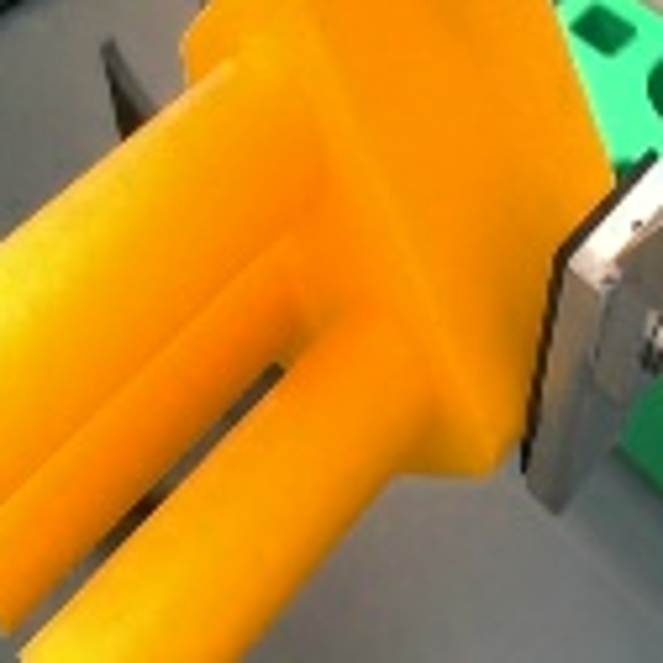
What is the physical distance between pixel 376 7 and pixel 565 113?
38mm

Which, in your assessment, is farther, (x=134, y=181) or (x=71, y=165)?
(x=71, y=165)

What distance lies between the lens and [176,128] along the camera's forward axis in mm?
118

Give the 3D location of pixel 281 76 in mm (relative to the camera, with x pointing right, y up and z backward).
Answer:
(-7, 27, -122)

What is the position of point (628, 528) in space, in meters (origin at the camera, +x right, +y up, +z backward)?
(0.123, -0.061, -0.327)

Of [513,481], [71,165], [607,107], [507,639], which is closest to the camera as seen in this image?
[507,639]

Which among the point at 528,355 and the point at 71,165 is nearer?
the point at 528,355

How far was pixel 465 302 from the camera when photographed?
4.99 inches

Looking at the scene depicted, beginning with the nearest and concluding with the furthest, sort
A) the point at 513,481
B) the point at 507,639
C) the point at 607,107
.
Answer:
the point at 507,639 < the point at 513,481 < the point at 607,107

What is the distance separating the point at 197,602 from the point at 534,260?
6.7cm

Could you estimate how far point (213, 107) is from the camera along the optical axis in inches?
4.70

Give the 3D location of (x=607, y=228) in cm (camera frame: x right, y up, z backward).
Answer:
(3.8, 1.0, -11.2)

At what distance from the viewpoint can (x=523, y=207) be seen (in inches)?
5.29

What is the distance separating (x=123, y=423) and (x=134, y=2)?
0.441 m

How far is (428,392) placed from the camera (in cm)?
13.1

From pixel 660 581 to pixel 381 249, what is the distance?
24.1 cm

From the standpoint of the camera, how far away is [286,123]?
0.121 meters

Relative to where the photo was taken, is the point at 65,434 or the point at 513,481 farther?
the point at 513,481

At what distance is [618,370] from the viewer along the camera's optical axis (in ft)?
0.385

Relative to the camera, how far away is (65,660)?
109 millimetres

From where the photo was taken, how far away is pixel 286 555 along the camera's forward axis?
122mm

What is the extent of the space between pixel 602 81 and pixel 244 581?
33.3 cm
